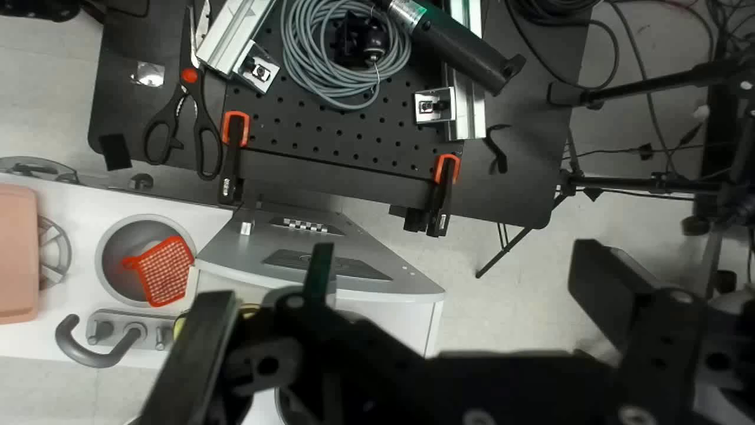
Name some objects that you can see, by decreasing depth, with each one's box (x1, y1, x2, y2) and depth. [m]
red mesh strainer: [122, 236, 194, 307]; 0.768 m
gray toy sink: [95, 214, 196, 308]; 0.757 m
white toy kitchen: [0, 174, 445, 369]; 0.742 m
orange black clamp: [426, 154, 460, 237]; 0.555 m
black perforated metal plate: [224, 2, 462, 179]; 0.540 m
black tripod: [475, 50, 755, 278]; 0.539 m
black scissors: [143, 5, 222, 181]; 0.497 m
orange black clamp: [218, 111, 251, 204]; 0.497 m
gray coiled cable: [281, 0, 411, 110]; 0.490 m
black cylindrical tool: [372, 0, 526, 96]; 0.472 m

